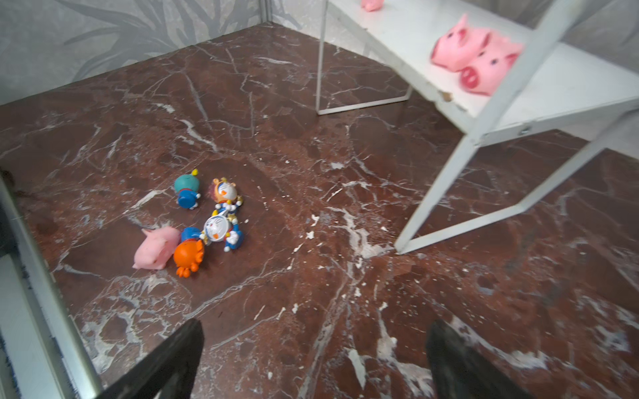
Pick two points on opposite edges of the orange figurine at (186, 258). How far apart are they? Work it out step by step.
Physical size ≈ 3.1 cm
Edge pixels: (173, 258), (202, 258)
Size in pixels = 202 - 173 = 29 px
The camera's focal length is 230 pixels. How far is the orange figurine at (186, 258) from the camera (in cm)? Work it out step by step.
Depth = focal length * physical size / size in pixels = 230 * 3.1 / 29 = 24.6 cm
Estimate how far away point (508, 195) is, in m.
0.33
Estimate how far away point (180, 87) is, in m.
0.47
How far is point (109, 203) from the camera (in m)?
0.30
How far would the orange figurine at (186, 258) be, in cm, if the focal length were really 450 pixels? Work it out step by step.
Depth = focal length * physical size / size in pixels = 450 * 3.1 / 29 = 48.1 cm
